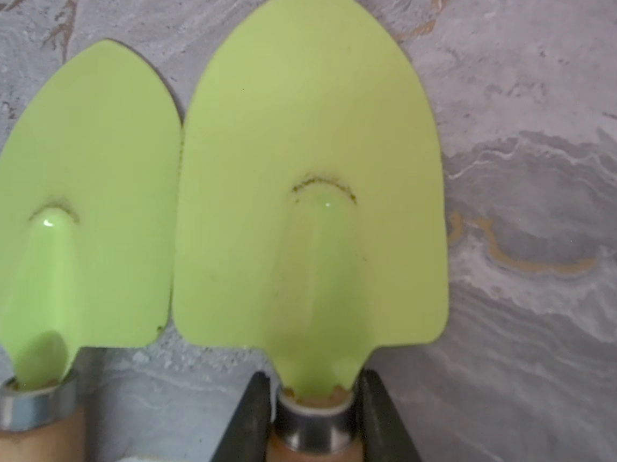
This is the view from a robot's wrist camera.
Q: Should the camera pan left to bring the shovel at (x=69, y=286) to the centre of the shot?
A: Yes.
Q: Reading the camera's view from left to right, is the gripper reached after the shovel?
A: Yes.
